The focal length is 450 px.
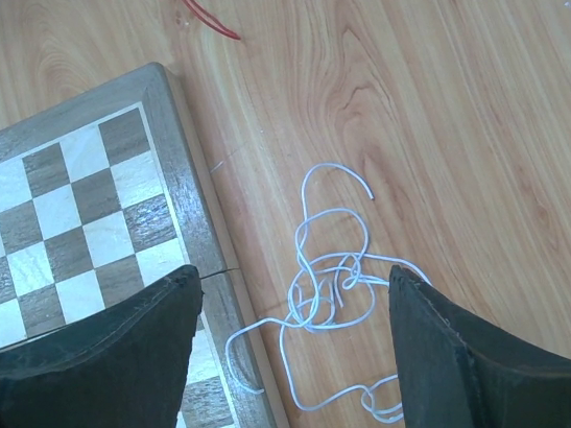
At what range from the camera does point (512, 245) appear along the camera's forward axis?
0.259m

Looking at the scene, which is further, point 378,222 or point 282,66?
point 282,66

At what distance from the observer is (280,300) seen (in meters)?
0.290

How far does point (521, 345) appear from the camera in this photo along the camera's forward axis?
0.265 ft

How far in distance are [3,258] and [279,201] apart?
19.2 centimetres

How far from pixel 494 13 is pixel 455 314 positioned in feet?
0.798

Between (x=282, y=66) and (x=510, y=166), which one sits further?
(x=282, y=66)

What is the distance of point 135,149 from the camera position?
293 millimetres

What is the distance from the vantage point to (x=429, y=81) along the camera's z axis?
10.89 inches

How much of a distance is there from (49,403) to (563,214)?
0.898 feet

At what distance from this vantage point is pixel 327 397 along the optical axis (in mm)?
279

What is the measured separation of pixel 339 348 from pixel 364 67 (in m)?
0.179

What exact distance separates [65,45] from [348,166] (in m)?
0.230

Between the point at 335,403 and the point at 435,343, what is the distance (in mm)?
210

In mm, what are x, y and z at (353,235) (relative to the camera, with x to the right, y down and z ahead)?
(43, 14, 281)

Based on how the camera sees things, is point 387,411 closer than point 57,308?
Yes

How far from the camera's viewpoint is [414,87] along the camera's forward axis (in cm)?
27.8

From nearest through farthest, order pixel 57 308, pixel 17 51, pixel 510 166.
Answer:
1. pixel 510 166
2. pixel 57 308
3. pixel 17 51

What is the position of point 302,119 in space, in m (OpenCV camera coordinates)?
(0.012, -0.062, 0.294)

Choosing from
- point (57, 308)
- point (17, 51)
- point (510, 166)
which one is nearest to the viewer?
point (510, 166)

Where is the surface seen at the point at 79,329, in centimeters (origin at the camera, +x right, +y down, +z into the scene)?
(-4.2, 2.4, 9.3)

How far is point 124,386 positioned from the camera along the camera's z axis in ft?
0.297

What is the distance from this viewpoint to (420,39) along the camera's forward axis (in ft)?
0.917
